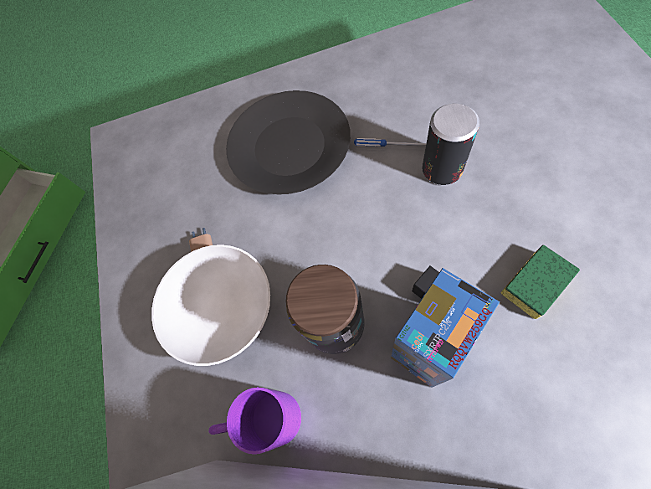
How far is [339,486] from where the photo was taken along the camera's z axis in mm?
416

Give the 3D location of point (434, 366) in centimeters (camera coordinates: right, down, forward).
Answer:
(10.7, 11.9, 38.3)

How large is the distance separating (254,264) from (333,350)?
6.78 inches

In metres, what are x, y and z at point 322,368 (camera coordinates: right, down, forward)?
(-0.004, 0.175, 0.554)

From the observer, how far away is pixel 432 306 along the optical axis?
1.315ft

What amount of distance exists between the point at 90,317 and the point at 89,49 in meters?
1.354

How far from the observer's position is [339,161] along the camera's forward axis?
0.661 metres

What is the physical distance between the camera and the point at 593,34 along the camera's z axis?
0.723 metres

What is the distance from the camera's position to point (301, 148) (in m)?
0.702

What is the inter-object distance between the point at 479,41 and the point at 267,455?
803 mm

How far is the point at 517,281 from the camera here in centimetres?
53.7

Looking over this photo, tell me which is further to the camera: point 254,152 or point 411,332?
point 254,152

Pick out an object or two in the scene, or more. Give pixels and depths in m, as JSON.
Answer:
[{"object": "bowl", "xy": [211, 305], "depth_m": 0.607}, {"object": "plate", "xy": [288, 142], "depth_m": 0.710}, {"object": "jar", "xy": [325, 308], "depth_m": 0.440}, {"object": "mug", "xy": [261, 420], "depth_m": 0.533}]

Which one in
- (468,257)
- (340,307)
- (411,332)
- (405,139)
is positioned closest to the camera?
(411,332)

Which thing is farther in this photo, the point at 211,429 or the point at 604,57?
the point at 604,57

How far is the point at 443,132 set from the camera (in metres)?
0.536

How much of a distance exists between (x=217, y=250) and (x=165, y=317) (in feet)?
0.405

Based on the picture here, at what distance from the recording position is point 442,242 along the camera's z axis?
604 millimetres
